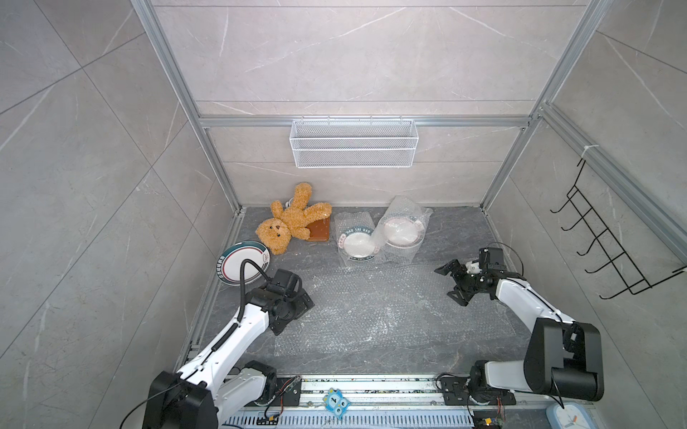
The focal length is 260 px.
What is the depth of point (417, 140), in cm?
86.8
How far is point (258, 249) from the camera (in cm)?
105.0
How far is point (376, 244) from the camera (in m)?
1.054
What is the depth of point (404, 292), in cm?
94.6
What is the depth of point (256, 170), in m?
1.113
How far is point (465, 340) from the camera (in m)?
0.850
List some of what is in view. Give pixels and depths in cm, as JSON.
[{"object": "brown teddy bear", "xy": [275, 232], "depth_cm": 101.9}, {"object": "white wire mesh basket", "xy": [370, 139], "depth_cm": 87.3}, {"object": "brown wooden block", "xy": [320, 228], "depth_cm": 110.7}]
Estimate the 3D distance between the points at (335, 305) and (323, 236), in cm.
30.8
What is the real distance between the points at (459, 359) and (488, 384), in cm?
18.2
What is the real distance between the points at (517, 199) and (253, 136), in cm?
106.5
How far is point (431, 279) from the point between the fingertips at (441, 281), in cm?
7.7
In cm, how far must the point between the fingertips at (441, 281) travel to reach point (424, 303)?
9.8
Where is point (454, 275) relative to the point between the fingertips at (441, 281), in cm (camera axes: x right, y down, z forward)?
0.4, -4.1, -10.4
